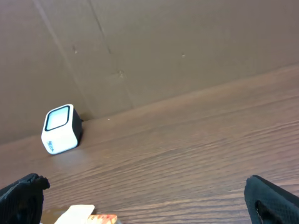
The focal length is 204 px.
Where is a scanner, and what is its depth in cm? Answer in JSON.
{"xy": [61, 129], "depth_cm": 53.3}
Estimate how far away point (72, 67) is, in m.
0.616
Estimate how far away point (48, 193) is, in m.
0.413
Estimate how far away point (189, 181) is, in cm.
32.2
